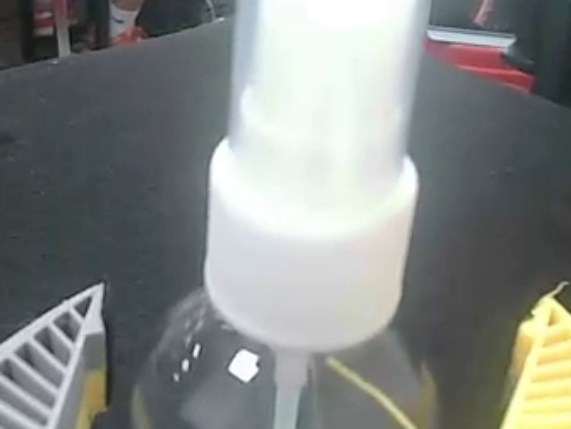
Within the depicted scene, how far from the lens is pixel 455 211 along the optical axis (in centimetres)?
32.2

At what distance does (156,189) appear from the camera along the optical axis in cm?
30.2

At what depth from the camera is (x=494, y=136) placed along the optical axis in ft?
1.25

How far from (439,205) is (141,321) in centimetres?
14.3

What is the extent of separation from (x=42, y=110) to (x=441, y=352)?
204 millimetres

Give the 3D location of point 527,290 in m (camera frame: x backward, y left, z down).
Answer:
(-0.285, -0.084, 0.026)

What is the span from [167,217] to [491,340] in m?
0.12

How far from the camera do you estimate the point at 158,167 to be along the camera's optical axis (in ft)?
1.04

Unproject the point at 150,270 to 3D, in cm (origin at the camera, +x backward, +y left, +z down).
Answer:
(-26.0, 4.5, 1.9)

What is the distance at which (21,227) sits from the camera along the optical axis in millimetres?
271

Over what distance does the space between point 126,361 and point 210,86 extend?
19.6 centimetres

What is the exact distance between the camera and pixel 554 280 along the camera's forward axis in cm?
29.2

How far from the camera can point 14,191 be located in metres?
0.29

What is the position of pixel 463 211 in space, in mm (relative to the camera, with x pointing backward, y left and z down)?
(-322, -71, -1)

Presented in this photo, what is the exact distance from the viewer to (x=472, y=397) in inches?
9.33

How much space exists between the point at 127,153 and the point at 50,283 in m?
0.09

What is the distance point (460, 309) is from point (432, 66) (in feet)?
0.70

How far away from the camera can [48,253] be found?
0.854 feet
